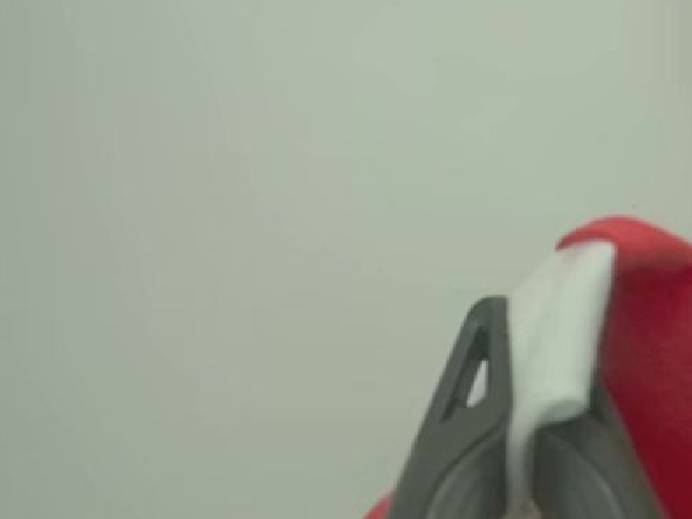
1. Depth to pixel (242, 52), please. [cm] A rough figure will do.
81 cm
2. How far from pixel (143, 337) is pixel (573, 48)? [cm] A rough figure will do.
67 cm
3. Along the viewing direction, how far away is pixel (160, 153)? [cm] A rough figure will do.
78 cm
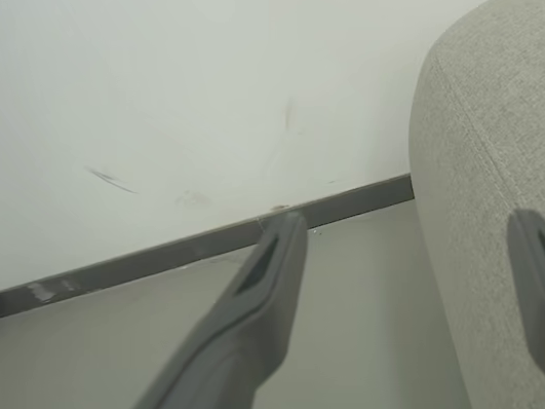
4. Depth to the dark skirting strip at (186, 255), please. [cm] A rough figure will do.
82 cm
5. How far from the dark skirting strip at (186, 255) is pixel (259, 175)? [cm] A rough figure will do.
18 cm
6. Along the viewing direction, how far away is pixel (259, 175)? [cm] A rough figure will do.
74 cm
